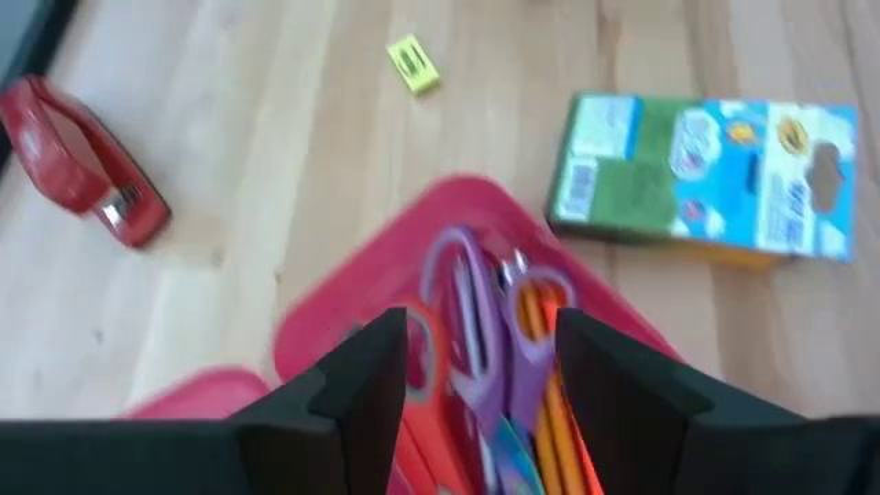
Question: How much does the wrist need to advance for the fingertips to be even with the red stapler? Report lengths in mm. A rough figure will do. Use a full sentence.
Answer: The red stapler lies ahead of the gripper tips, along the gripper axis, by 176 millimeters.

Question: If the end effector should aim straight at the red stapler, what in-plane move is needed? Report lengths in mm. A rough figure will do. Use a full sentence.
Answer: To center the red stapler on the tool axis, the gripper moves 233 millimeters to the left and 9 millimeters up.

